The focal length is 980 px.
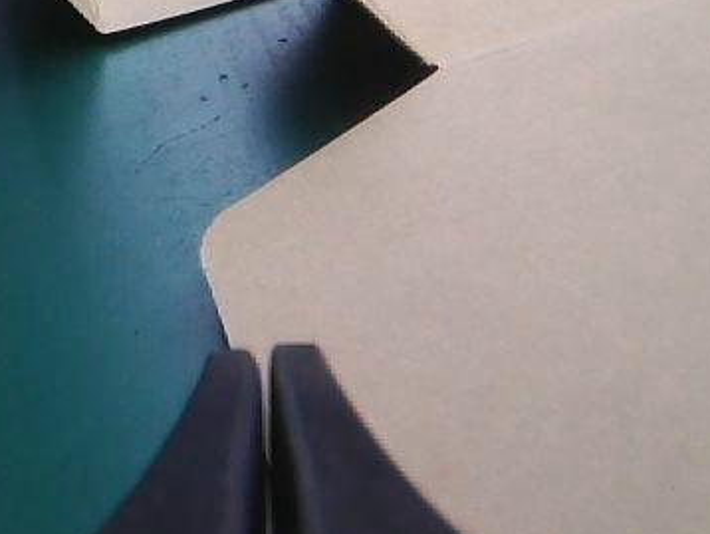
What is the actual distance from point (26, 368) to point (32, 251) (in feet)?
0.15

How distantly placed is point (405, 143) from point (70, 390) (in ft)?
0.46

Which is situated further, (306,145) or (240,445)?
(306,145)

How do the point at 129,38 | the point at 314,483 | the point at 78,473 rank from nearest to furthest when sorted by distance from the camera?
the point at 314,483 < the point at 78,473 < the point at 129,38

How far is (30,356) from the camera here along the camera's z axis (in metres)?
0.30

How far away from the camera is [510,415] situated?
28.4 centimetres

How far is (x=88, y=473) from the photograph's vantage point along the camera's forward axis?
27.7cm

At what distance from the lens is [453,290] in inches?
12.17

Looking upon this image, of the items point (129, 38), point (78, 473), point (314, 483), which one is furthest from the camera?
point (129, 38)

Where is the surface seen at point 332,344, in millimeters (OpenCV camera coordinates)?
(-7, 23, 299)

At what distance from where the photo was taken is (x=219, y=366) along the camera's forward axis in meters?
0.11

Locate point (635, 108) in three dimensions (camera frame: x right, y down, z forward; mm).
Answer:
(98, -56, 352)

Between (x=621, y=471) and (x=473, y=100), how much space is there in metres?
0.14

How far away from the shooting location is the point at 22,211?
0.33m

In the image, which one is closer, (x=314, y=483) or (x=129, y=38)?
(x=314, y=483)

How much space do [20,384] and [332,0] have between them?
0.20m

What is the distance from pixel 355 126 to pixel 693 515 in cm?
16.3

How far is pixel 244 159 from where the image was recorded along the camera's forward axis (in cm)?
34.4

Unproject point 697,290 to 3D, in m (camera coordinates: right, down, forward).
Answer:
(0.100, 0.006, 0.307)

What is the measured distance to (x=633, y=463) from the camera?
276mm

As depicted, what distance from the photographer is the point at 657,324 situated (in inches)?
11.83

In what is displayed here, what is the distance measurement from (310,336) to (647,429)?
9.6 cm

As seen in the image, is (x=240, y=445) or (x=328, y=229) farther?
(x=328, y=229)
